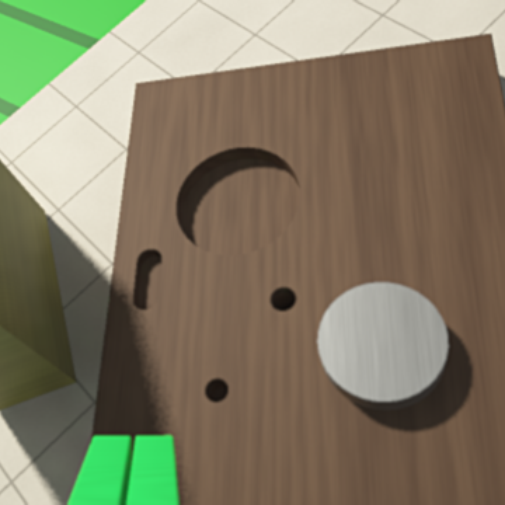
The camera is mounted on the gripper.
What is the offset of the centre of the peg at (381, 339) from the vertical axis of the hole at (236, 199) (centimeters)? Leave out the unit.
6
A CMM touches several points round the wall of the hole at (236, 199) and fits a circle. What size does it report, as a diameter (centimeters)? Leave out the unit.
4
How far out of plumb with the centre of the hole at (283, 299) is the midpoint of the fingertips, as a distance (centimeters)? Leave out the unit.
6
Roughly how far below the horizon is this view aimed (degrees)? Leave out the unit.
60
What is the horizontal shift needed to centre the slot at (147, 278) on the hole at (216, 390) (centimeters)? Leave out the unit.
4
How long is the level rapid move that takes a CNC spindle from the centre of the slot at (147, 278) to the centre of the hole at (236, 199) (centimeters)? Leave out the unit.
3
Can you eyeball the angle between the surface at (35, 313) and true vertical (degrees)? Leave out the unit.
0
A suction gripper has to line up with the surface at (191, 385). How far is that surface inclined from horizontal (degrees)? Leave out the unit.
0
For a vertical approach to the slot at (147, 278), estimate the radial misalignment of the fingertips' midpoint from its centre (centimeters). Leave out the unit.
6
